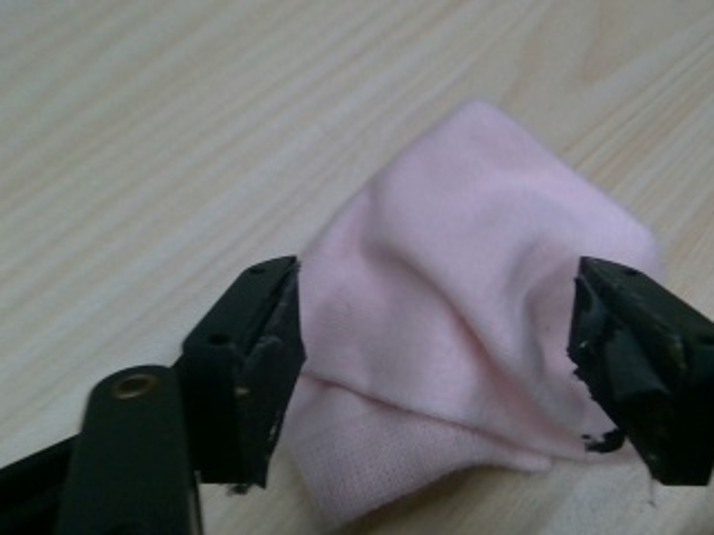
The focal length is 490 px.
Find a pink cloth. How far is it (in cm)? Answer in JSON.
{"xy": [438, 391], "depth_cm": 9.9}
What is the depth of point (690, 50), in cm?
16.5
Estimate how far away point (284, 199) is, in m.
0.137
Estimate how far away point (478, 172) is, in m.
0.111
